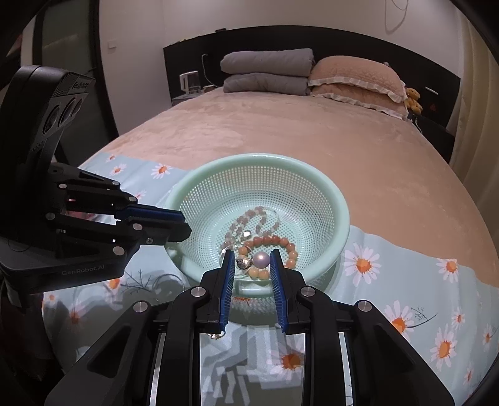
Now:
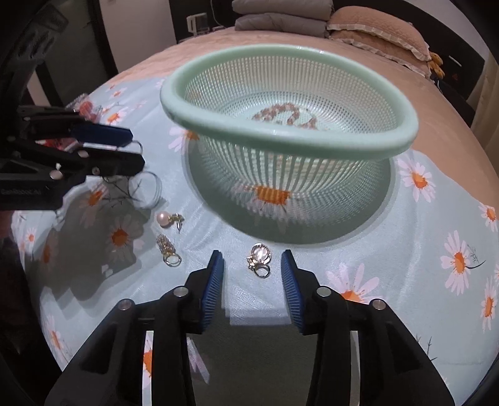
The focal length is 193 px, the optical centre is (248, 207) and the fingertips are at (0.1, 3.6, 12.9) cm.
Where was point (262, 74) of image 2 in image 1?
[240, 181]
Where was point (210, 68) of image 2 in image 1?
[201, 182]
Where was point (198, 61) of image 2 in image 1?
[192, 175]
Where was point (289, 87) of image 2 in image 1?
[260, 190]
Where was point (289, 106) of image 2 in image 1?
[258, 211]
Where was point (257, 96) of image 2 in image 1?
[235, 199]
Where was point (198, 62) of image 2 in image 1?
[192, 176]
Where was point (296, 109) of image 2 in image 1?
[264, 213]
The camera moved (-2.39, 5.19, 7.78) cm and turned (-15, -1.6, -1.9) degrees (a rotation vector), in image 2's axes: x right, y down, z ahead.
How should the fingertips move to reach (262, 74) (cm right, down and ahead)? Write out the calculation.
In image 1: (240, 181)
Lens distortion: too large to triangulate
Depth ≈ 19.5 cm
Right of the camera ≈ 1.7 cm
Down from the camera ≈ -16.4 cm
Offset = (right, down, depth) - fingertips = (1.7, -16.4, 19.5) - (0.1, 3.6, 12.9) = (1.6, -20.0, 6.6) cm
Between the fingers? no
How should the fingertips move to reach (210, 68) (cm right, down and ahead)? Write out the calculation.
In image 1: (201, 182)
Lens distortion: too large to triangulate
Depth ≈ 15.9 cm
Right of the camera ≈ -4.0 cm
Down from the camera ≈ -14.5 cm
Offset = (right, down, depth) - fingertips = (-4.0, -14.5, 15.9) - (0.1, 3.6, 12.9) = (-4.1, -18.1, 3.0) cm
Between the fingers? no
